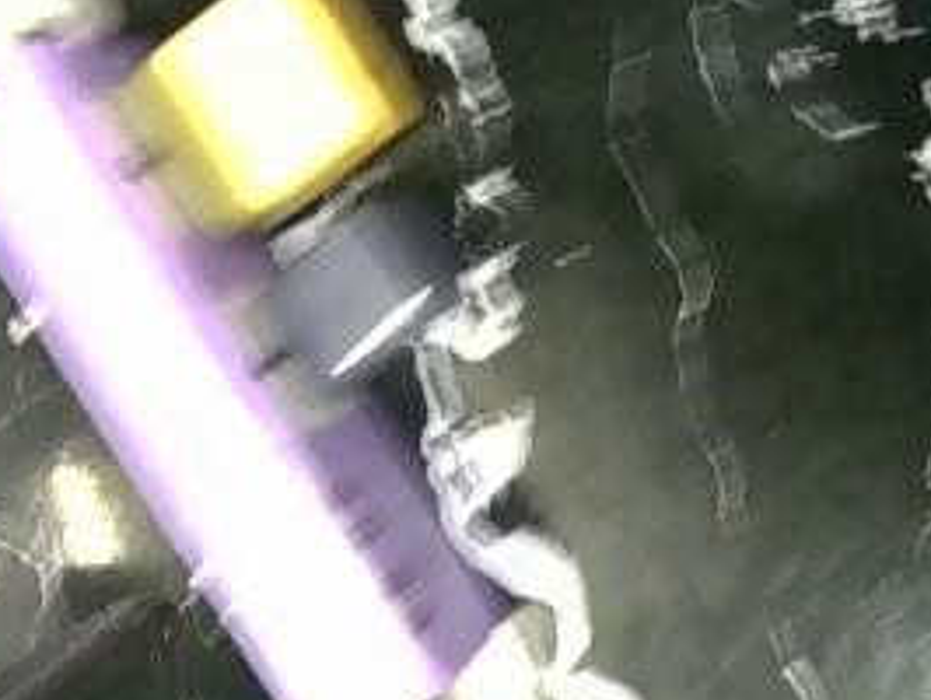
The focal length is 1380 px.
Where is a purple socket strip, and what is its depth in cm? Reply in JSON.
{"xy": [274, 474], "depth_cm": 27.8}
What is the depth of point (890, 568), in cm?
30.1
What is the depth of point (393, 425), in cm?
32.2
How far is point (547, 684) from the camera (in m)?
0.326
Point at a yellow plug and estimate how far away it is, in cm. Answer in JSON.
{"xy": [281, 85], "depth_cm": 28.2}
